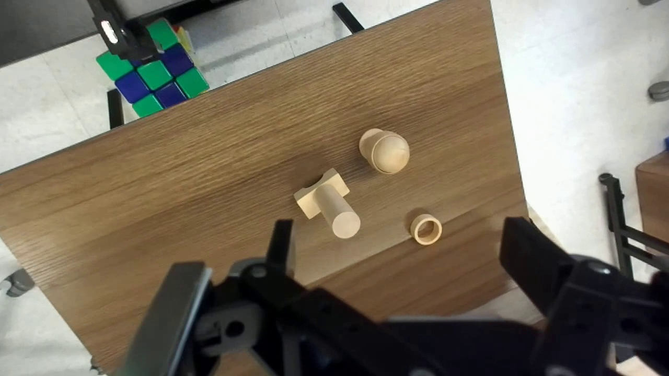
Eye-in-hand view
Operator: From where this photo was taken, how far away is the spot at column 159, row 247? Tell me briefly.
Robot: The spot at column 159, row 247 has a depth from the camera of 18.9 in.
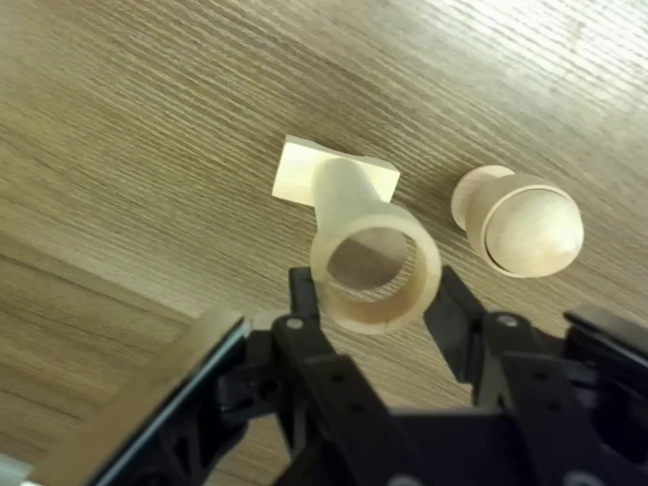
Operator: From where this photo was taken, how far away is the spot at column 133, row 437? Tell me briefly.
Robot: The spot at column 133, row 437 has a depth from the camera of 3.4 in.
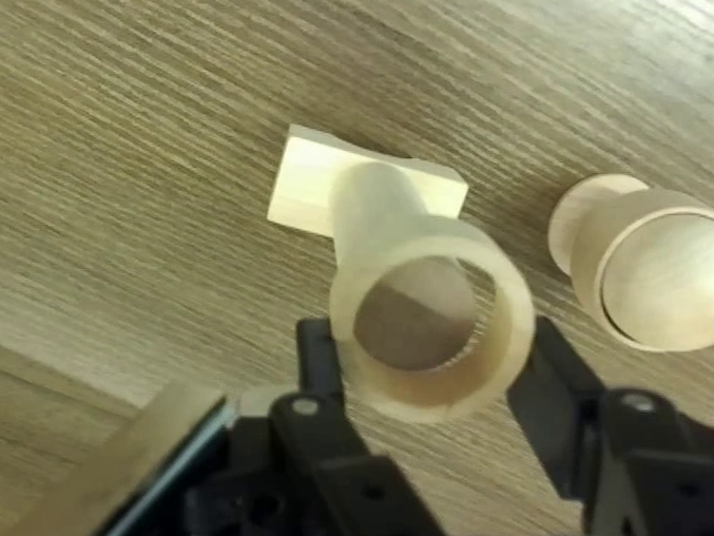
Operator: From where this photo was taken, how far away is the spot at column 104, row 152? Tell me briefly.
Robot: The spot at column 104, row 152 has a depth from the camera of 11.0 in.
